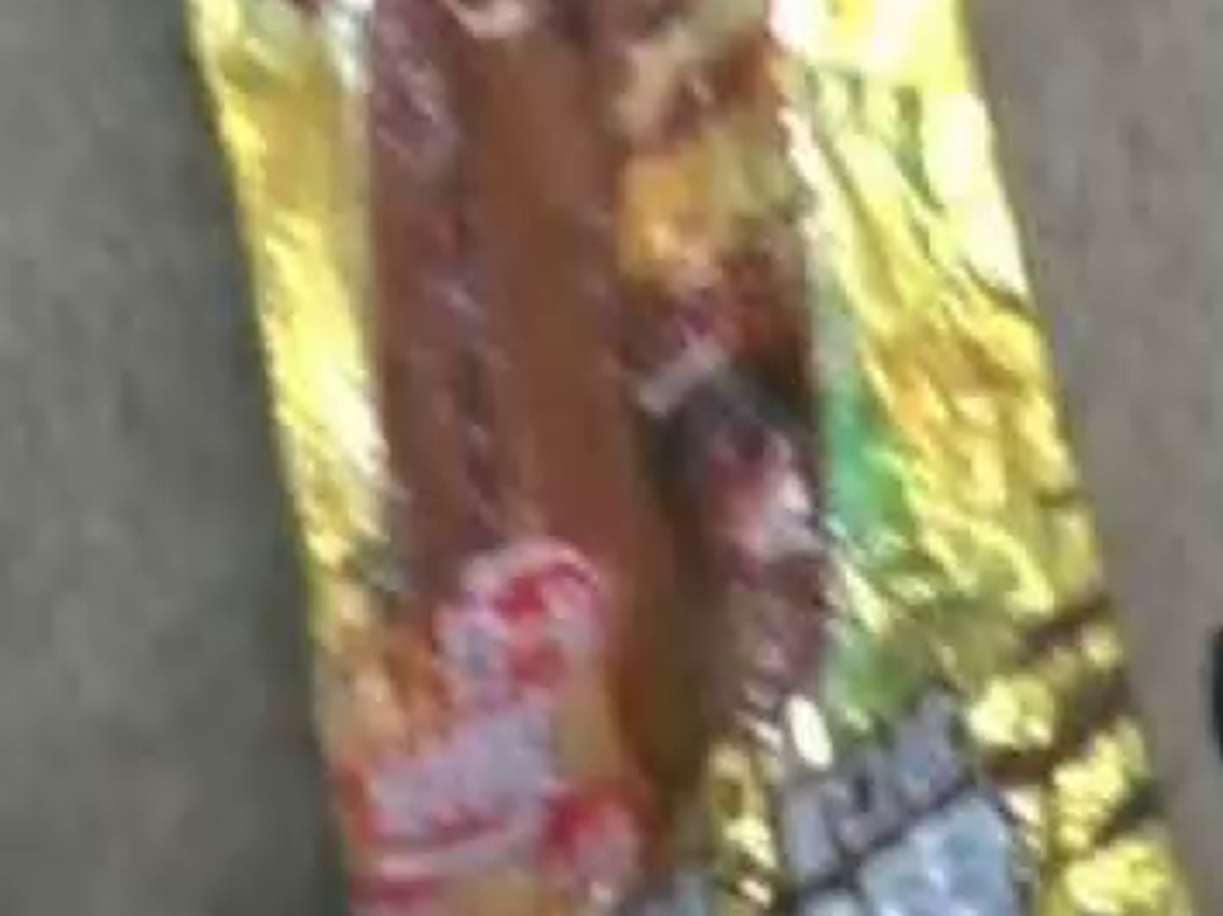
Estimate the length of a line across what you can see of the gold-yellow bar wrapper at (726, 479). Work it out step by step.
Real size ≈ 6.8 cm
Edge pixels: (304, 556), (1062, 418)
Size in the image = √((1062 − 304)² + (556 − 418)²) = 770 px
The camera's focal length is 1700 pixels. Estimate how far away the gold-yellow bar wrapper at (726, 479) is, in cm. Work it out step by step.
Depth = focal length × real size ÷ size in the image = 1700 × 6.8 ÷ 770 = 15.0 cm
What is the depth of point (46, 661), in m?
0.142
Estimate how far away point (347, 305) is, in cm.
13.8
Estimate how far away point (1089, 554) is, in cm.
14.9
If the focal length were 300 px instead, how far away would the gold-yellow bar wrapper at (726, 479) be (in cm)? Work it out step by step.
Depth = focal length × real size ÷ size in the image = 300 × 6.8 ÷ 770 = 2.6 cm
